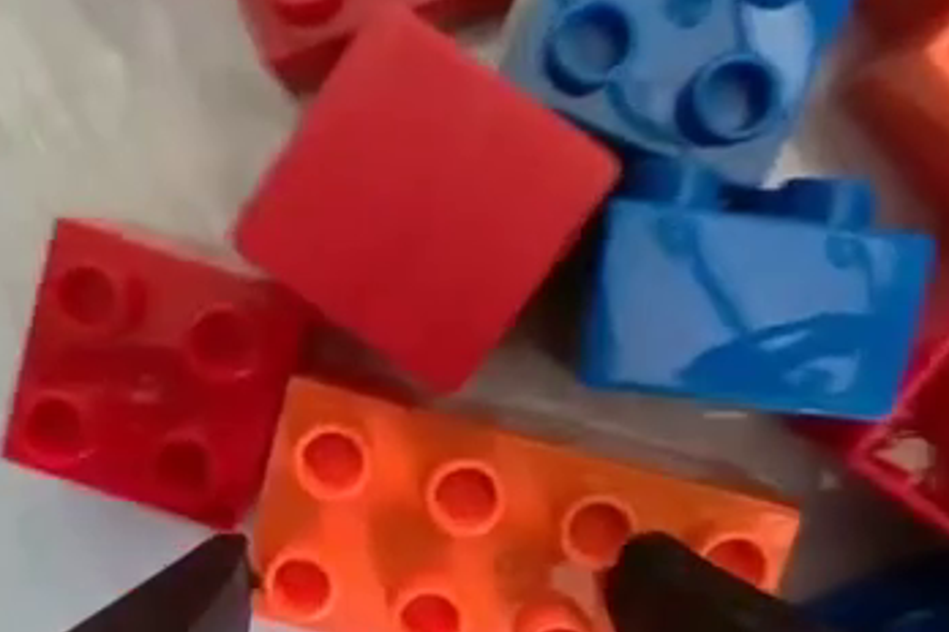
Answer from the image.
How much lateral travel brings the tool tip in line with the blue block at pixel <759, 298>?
Best guess: 2.8 centimetres right.

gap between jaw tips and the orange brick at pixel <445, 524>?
The orange brick at pixel <445, 524> is 0.9 centimetres away.

